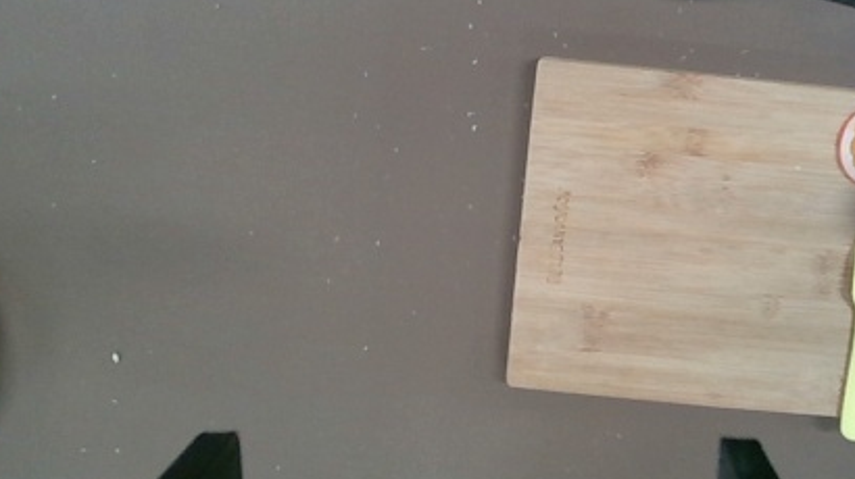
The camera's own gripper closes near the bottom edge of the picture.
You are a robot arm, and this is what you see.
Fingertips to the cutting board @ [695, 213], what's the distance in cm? 40.4 cm.
